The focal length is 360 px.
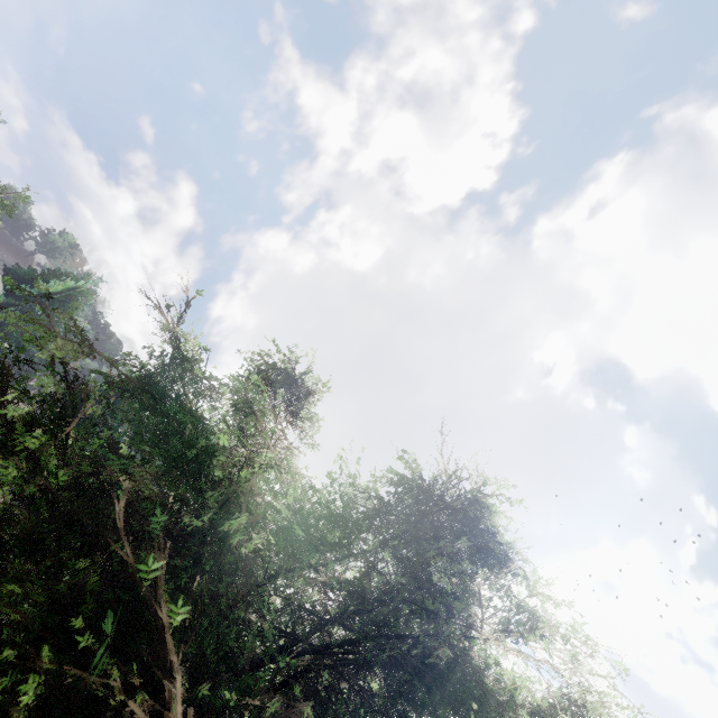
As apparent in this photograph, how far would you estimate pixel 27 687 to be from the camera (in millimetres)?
773

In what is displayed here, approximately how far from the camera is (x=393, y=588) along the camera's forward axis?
2.87 metres

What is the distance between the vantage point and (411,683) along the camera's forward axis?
2.86 m

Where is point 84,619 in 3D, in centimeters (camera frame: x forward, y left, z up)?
(114, 87, -83)

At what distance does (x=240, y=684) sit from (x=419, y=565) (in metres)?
1.72

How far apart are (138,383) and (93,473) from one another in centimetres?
146

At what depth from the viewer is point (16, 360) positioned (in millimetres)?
2770

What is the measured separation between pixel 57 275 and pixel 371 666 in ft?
114

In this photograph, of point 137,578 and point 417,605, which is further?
point 417,605

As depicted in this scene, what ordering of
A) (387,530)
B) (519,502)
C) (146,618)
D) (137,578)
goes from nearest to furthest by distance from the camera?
(137,578)
(146,618)
(519,502)
(387,530)

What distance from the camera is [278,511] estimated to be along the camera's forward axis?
3734mm

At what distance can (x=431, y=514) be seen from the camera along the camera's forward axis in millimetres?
3863

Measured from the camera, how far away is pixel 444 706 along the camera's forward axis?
2570 millimetres

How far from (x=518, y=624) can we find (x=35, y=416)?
12.6 feet

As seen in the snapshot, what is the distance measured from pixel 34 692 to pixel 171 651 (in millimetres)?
289

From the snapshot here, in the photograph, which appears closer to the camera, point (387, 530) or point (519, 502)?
point (519, 502)

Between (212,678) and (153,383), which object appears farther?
(153,383)

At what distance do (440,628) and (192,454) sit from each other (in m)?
2.23

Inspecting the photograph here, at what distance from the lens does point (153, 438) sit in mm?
3160

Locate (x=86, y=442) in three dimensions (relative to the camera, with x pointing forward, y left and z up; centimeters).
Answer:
(233, 177, -54)

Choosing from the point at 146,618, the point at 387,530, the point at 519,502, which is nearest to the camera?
the point at 146,618

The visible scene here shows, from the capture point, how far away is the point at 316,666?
327 cm

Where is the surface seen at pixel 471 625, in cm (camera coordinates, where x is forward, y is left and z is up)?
(252, -79, -187)
